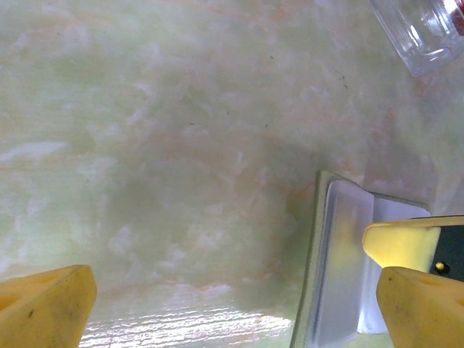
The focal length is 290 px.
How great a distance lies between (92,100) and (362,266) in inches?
7.39

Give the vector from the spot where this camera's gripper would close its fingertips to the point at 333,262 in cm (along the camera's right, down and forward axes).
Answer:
(5.4, 1.9, 6.0)

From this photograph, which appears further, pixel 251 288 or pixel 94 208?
pixel 251 288

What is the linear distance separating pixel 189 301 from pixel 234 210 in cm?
5.9

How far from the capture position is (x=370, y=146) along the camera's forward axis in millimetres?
225

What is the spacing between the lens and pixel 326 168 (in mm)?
207

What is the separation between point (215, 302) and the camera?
0.560 feet

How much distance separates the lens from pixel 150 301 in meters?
0.156

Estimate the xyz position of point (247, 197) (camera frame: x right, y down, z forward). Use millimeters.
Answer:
(10, 16, 182)

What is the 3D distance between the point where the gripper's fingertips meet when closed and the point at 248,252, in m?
0.088

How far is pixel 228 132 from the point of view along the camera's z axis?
179 millimetres

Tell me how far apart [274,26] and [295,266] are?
165 mm

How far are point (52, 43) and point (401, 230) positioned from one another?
0.203 metres

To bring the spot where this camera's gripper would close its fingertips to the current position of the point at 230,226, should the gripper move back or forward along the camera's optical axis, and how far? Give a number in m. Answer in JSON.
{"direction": "forward", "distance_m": 0.081}

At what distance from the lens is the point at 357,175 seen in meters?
0.218

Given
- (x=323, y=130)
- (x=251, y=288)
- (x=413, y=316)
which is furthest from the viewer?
(x=323, y=130)

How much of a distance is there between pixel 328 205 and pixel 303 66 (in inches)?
4.19

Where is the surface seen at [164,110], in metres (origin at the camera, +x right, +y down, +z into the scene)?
(-0.039, -0.037, 0.164)

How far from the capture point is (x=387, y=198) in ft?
0.732

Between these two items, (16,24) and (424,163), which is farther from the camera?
(424,163)

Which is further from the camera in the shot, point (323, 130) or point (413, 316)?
point (323, 130)

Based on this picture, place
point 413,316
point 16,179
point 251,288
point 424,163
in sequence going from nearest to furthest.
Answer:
point 413,316
point 16,179
point 251,288
point 424,163

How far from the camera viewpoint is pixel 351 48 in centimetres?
22.2

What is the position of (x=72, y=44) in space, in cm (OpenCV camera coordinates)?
(-8.3, -6.7, 14.7)

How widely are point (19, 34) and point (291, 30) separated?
0.162m

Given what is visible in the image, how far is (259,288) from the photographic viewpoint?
182 millimetres

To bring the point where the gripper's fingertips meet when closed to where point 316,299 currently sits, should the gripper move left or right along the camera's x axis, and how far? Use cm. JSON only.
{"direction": "right", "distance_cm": 4.2}
